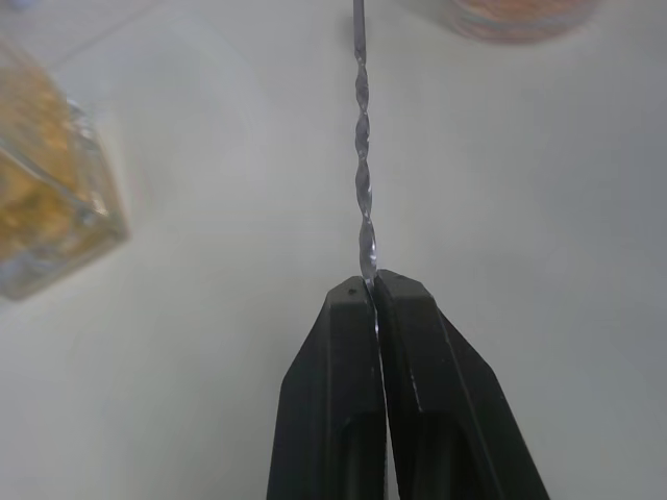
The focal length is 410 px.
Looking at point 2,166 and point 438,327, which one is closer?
point 438,327

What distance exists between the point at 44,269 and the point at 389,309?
15.0 cm

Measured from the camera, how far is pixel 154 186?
19.3 cm

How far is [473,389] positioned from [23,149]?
173mm

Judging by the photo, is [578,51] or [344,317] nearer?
[344,317]

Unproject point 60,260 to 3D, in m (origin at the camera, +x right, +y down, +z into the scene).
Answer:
(-0.107, 0.006, 0.159)

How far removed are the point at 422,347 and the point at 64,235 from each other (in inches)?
5.76

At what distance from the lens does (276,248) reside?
0.154 m

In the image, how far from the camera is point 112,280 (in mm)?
167

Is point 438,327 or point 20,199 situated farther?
point 20,199

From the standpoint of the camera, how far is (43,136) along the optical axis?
16.0 cm

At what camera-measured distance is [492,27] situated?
18.2cm

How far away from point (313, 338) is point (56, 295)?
0.487 feet

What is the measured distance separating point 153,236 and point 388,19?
161mm

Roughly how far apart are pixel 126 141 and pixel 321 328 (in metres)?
0.193

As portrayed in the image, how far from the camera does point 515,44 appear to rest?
0.183 metres

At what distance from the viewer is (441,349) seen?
66 millimetres

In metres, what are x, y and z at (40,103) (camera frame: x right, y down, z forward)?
(-0.123, -0.060, 0.169)

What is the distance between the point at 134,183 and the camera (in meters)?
0.196

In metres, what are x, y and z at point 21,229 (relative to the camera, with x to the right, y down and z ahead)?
(-0.113, -0.006, 0.146)

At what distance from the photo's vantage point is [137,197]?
7.52 inches
